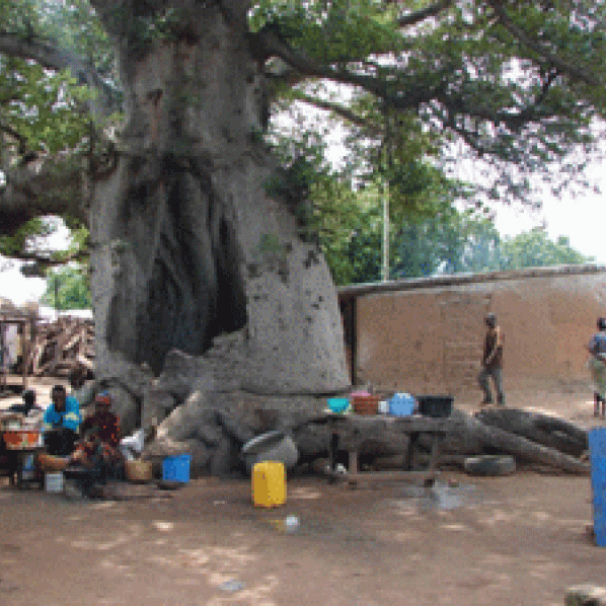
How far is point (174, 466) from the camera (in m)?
7.566
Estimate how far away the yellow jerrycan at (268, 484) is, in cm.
654.3
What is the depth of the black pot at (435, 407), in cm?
728.5
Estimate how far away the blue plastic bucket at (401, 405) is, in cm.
735.4
